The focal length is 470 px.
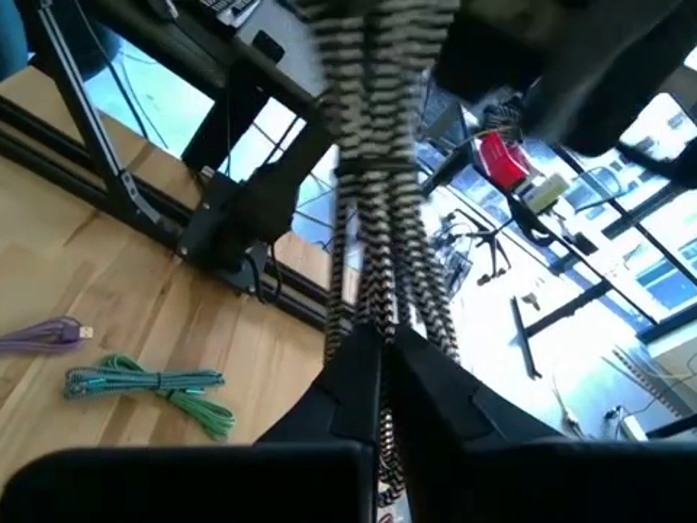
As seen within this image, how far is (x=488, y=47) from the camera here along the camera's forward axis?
0.16 m

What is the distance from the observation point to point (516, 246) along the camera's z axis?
3998mm

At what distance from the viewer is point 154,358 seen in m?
0.53

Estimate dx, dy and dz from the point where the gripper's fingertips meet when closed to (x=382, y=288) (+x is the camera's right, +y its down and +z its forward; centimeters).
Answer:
(-0.2, -1.3, -1.2)

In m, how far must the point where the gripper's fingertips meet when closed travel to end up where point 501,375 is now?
2.96

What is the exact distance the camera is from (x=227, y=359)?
59.5 cm

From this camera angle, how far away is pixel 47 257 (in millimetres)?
518

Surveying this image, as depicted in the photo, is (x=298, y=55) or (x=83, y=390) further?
(x=298, y=55)

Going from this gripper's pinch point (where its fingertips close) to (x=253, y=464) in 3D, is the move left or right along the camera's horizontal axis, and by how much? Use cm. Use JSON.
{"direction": "left", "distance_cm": 1.6}

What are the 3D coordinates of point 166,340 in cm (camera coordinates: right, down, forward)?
(-21.7, 9.4, 55.5)

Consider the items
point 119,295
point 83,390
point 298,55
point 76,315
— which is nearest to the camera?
point 83,390

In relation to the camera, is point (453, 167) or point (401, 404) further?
point (453, 167)

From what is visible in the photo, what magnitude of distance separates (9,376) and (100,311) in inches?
4.48

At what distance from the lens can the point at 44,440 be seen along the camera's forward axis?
0.41 m

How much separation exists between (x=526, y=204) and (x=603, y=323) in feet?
9.27

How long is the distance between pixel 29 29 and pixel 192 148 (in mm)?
532

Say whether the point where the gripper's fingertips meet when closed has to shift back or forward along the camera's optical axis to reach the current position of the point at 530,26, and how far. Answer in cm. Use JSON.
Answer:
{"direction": "forward", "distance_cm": 3.7}

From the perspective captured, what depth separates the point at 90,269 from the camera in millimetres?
546

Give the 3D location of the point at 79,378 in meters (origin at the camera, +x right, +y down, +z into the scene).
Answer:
(-0.263, 0.114, 0.451)

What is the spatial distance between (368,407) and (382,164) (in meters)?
0.05

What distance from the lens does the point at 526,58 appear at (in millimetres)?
155

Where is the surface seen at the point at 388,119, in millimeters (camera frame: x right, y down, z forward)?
(8, -27, 90)

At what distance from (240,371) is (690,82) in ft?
1.81

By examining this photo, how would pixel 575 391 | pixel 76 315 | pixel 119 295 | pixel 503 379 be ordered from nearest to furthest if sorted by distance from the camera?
1. pixel 76 315
2. pixel 119 295
3. pixel 503 379
4. pixel 575 391

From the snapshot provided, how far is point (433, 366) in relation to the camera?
0.268ft

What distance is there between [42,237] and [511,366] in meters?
2.92

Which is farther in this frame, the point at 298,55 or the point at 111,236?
the point at 298,55
